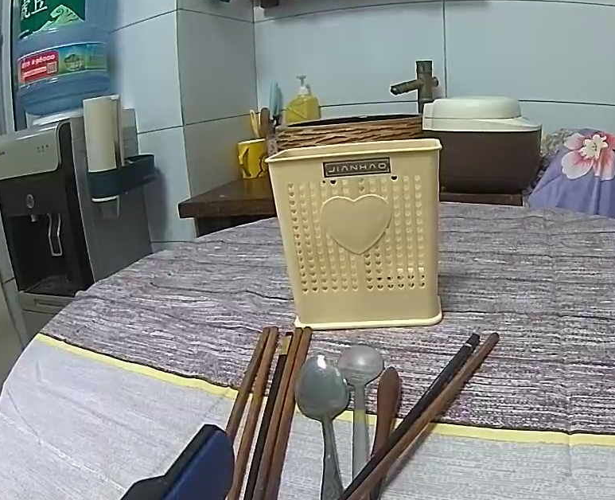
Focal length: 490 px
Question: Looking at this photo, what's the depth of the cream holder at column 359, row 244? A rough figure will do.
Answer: About 40 cm

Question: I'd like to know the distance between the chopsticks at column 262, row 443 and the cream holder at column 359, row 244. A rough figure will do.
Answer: About 18 cm

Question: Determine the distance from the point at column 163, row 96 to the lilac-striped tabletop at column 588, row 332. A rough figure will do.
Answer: About 112 cm

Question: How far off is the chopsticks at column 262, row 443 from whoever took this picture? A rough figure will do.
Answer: About 29 cm

